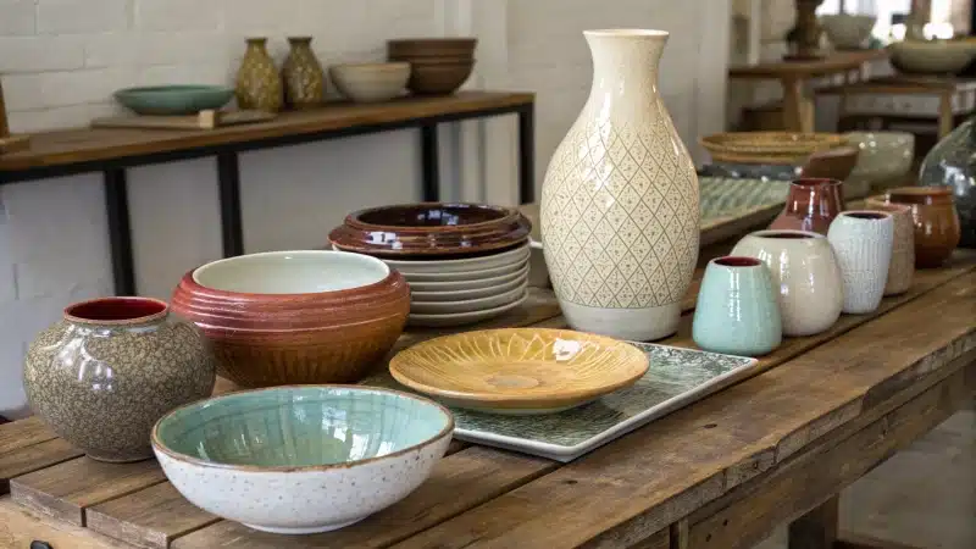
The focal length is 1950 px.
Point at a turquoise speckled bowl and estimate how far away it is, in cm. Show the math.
Pixel: (301, 454)
Edge pixels: (160, 461), (448, 442)
Span in pixels = √((448 − 160)² + (461 − 442)²) = 289 px
Real span ≈ 21.7 cm
Depth = focal length × real span / span in pixels = 1950 × 21.7 / 289 = 146.4 cm
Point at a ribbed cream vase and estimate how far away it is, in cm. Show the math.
Pixel: (621, 200)
Edge pixels: (619, 337), (624, 29)
Span in pixels = √((624 − 619)² + (337 − 29)²) = 308 px
Real span ≈ 28.7 cm
Depth = focal length × real span / span in pixels = 1950 × 28.7 / 308 = 181.7 cm
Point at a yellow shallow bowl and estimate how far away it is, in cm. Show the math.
Pixel: (519, 370)
Edge pixels: (389, 370), (648, 365)
Span in pixels = √((648 − 389)² + (370 − 365)²) = 259 px
Real span ≈ 22.5 cm
Depth = focal length × real span / span in pixels = 1950 × 22.5 / 259 = 169.4 cm
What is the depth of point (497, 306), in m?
1.920
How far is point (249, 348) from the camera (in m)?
1.648
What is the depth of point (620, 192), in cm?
181.0
